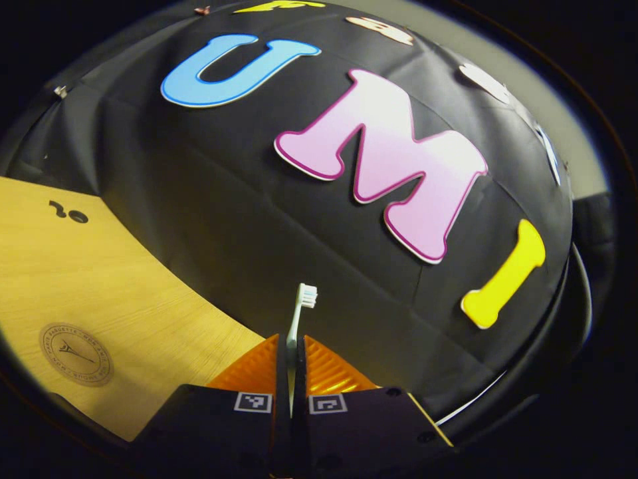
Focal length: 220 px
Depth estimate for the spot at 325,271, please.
About 34 cm from the camera.
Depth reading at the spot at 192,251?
Roughly 35 cm from the viewpoint.
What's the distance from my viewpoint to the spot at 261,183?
That's 31 cm.
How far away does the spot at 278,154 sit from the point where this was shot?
Close to 31 cm.
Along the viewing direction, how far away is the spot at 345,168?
The depth is 31 cm.
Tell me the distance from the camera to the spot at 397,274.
The depth is 35 cm.
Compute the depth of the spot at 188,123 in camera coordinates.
Somewhere near 29 cm.
